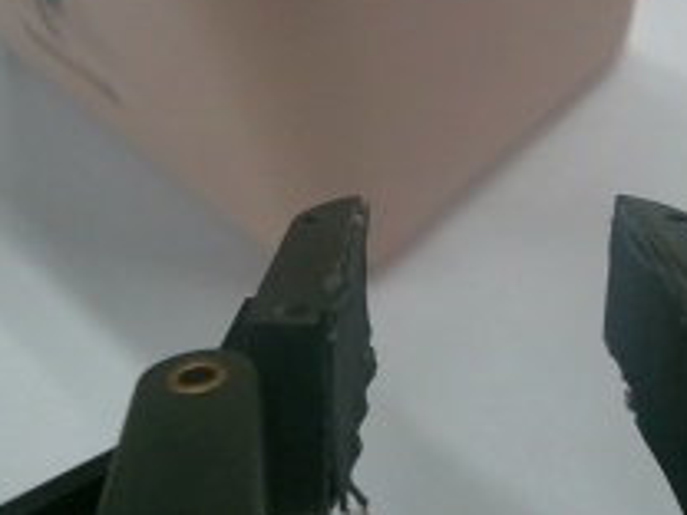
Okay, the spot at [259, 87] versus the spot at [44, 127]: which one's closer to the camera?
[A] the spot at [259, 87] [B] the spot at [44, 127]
A
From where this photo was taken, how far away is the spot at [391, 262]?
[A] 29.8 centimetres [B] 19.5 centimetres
B
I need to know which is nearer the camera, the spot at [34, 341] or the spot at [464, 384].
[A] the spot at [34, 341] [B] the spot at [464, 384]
B
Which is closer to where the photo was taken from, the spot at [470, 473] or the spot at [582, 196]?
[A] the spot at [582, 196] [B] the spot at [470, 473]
B
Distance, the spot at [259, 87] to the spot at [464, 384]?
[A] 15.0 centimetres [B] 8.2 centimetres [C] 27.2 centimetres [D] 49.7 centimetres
B
